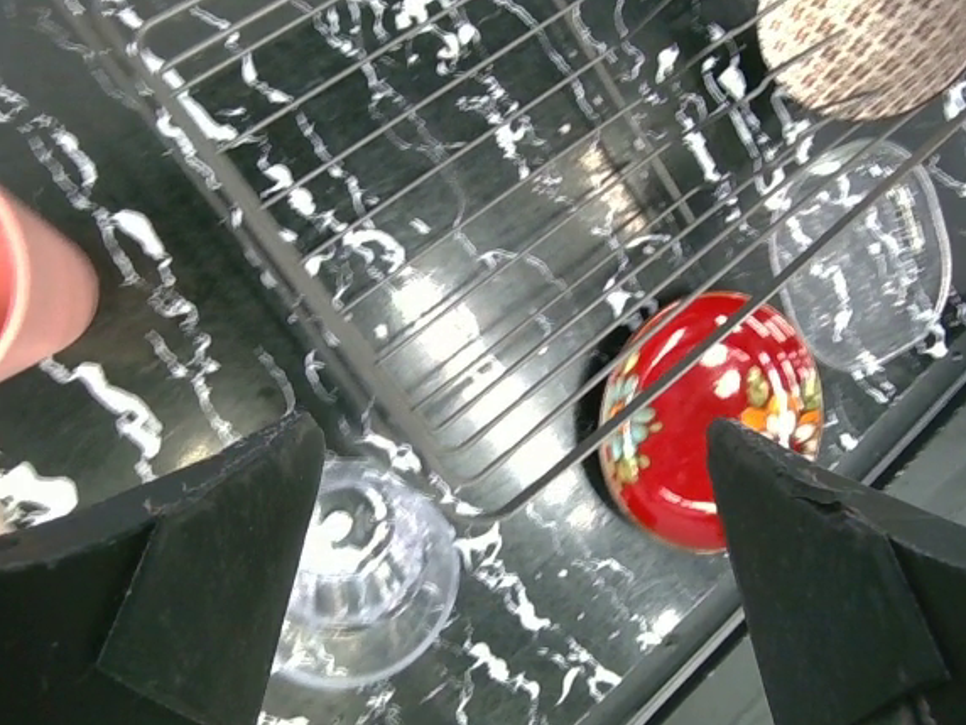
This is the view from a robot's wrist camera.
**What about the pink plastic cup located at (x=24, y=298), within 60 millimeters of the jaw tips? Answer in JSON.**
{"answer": false}

